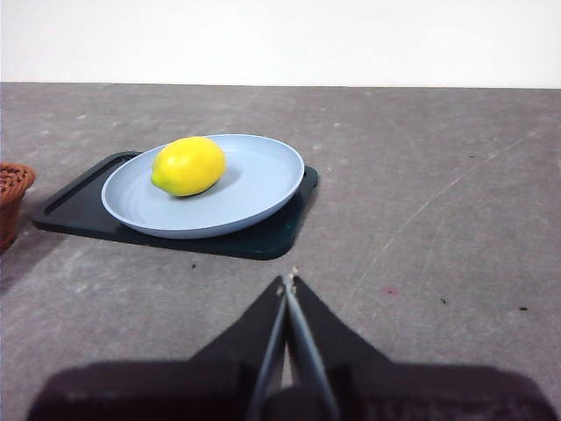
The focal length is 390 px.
Question: Estimate the distance between the camera and point <156, 178>.
Answer: Around 0.379 m.

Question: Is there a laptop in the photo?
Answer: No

Question: How far does point <271, 232> lie from the point of view of this shot?
Answer: Around 0.354 m.

Question: Check: the counter at <438, 219> nearer than 0.57 m to camera?
Answer: Yes.

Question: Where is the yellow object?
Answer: The yellow object is on the plate, which is on the black tray.

Question: Tell me: point <50, 60> or point <527, 239>, which is nearer the camera?
Answer: Point <527, 239>.

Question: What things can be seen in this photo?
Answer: A yellow object, a plate, a black tray, part of a brown basket, a grey surface and a gripper

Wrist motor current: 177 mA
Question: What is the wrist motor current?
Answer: 177 mA

